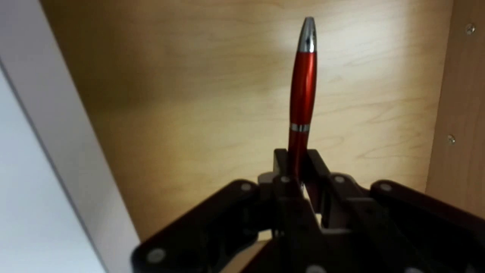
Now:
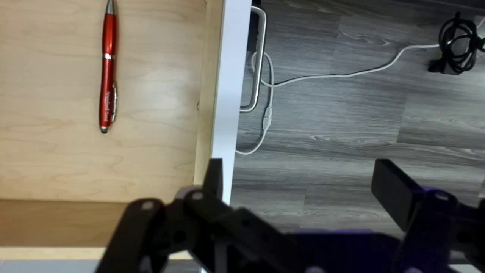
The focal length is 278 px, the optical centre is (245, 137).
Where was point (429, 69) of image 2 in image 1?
out of view
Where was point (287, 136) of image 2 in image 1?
hidden
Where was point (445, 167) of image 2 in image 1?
out of view
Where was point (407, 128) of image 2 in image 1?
out of view
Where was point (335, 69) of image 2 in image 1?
out of view
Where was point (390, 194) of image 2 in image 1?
on the gripper
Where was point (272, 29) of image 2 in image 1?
out of view
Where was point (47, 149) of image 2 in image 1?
hidden
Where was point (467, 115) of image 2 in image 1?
out of view
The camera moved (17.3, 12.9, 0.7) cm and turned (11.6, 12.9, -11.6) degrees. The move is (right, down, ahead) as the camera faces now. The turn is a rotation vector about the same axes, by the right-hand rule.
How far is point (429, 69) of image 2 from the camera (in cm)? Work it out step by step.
Match in image 1: out of view, so can't triangulate
Depth by eye ≈ 114.6 cm
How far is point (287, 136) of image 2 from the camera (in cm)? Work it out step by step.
Match in image 1: hidden, so can't triangulate
Depth by eye ≈ 110.3 cm
